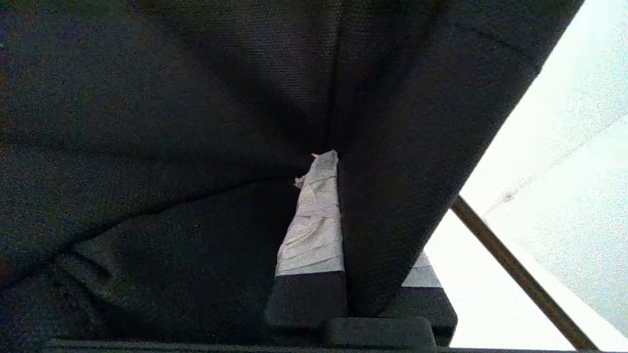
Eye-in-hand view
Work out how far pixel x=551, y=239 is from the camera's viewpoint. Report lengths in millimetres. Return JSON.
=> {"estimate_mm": 535}
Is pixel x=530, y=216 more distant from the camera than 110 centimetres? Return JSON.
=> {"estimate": false}
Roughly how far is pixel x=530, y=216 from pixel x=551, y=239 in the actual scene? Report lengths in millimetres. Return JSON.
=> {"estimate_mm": 53}
